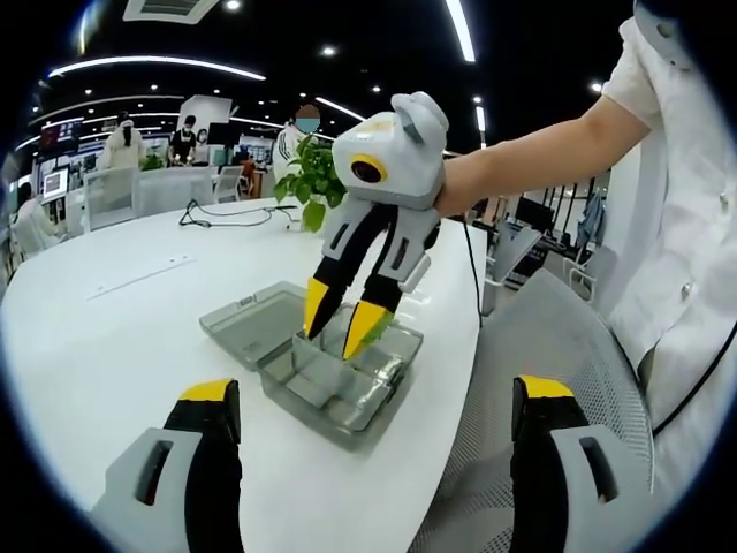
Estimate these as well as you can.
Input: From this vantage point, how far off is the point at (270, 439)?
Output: 16 centimetres
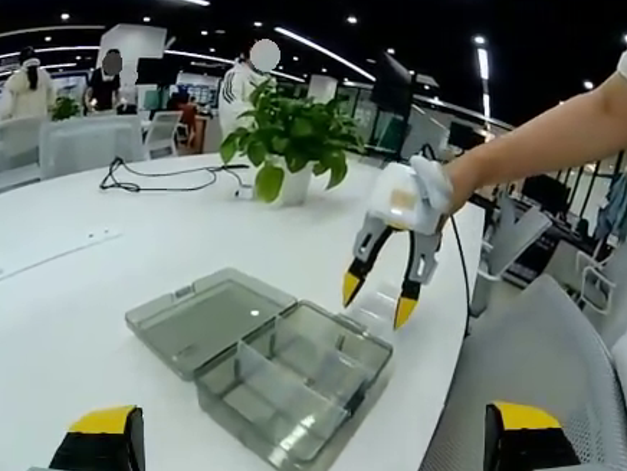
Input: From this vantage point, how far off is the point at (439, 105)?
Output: 503 centimetres
